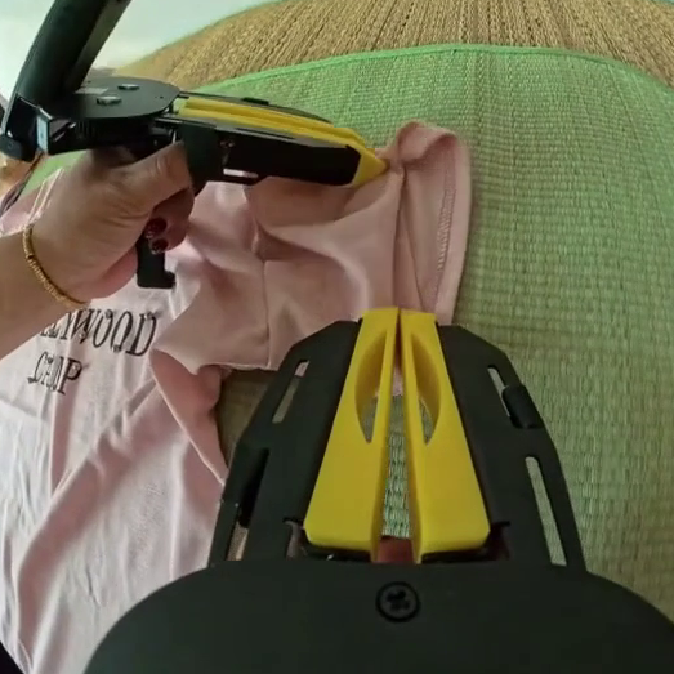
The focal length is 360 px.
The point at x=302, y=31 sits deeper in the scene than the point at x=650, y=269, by 26.1 cm.
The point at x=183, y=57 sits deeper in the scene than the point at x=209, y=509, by 34.0 cm.
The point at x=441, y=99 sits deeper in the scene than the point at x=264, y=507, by 21.7 cm.
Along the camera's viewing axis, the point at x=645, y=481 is 14.0 cm out.
